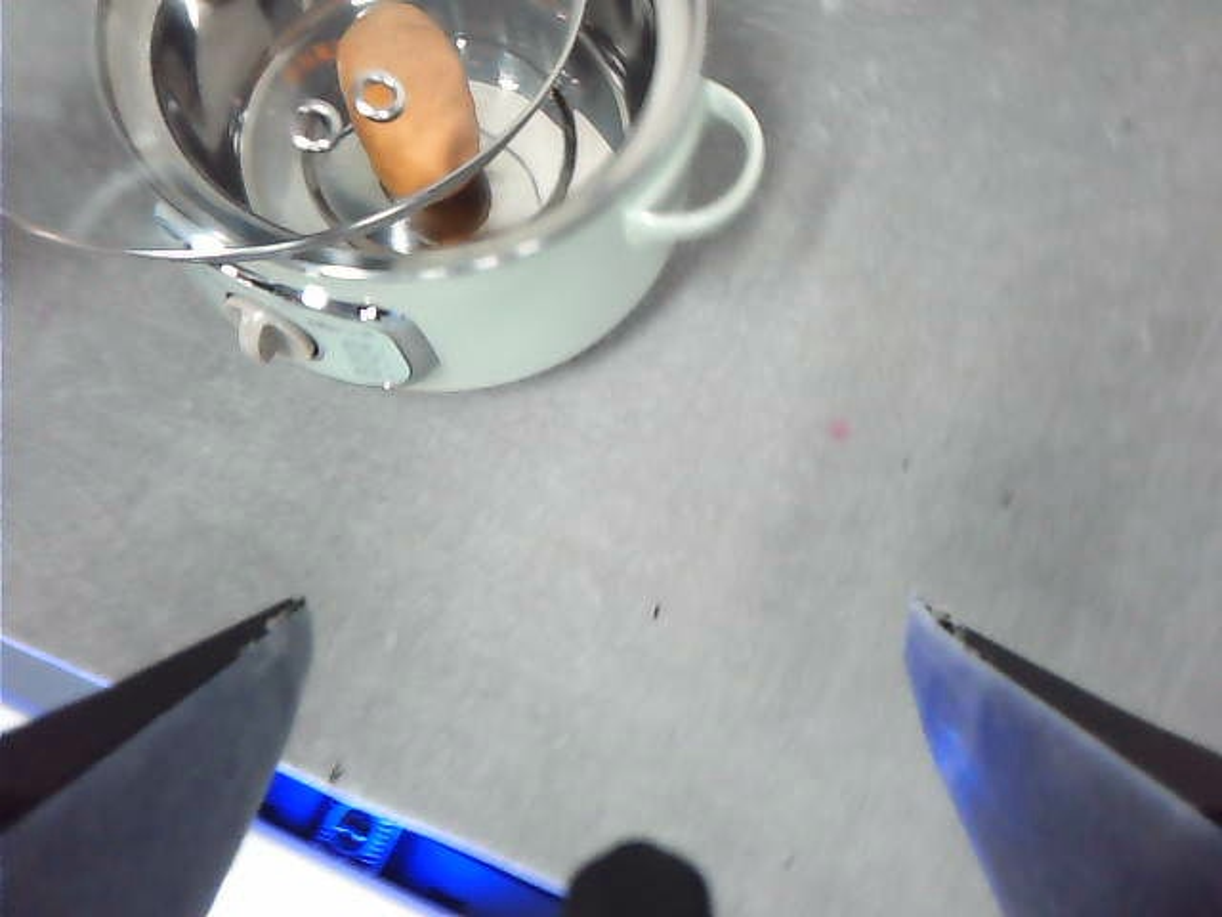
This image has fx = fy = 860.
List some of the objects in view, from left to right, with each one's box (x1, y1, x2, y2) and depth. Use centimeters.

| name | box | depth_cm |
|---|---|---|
| glass lid | [2, 0, 584, 262] | 35.7 |
| light green electric pot | [8, 0, 764, 392] | 44.9 |

